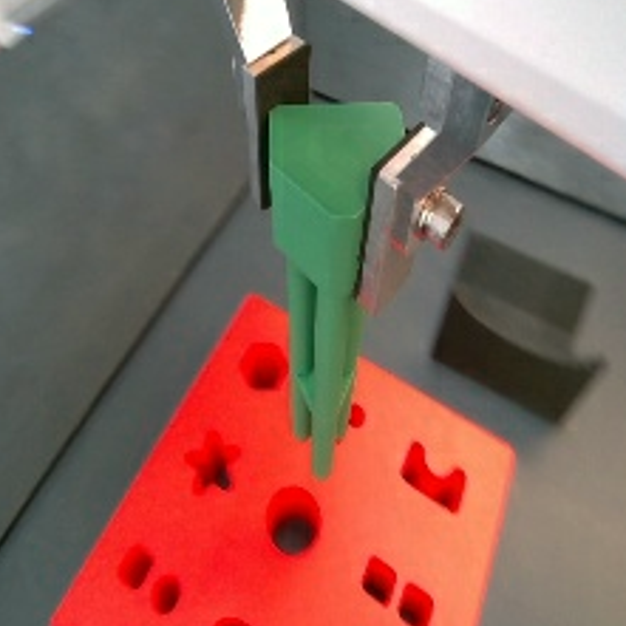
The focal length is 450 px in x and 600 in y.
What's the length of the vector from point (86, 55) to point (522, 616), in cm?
My estimate is 48.8cm.

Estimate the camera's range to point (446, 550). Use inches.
About 11.4in.

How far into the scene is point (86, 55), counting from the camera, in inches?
About 15.1in.

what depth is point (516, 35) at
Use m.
Point (516, 35) sits about 0.068m away.

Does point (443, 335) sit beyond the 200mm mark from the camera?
Yes

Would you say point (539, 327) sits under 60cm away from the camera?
Yes

